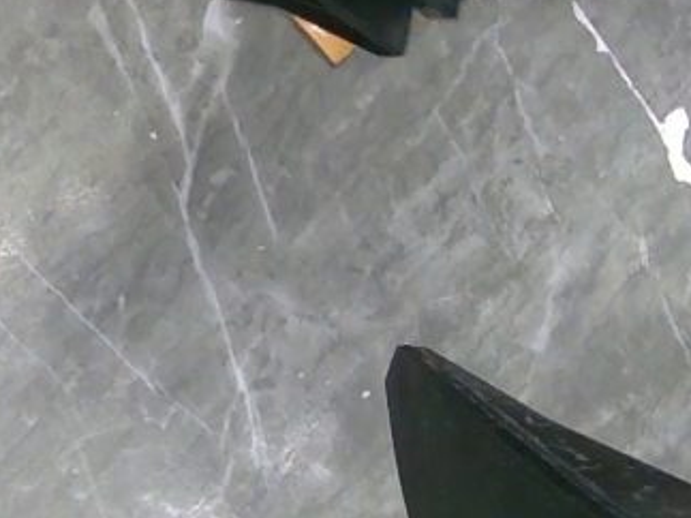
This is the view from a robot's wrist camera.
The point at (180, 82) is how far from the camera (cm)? 33.6 cm
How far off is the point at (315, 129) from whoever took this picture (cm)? 34.9 cm
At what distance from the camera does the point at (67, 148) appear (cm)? 32.8 cm
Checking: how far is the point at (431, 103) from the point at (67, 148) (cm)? 13.7 cm
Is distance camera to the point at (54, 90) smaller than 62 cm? yes
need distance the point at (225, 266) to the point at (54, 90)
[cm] 9.1 cm
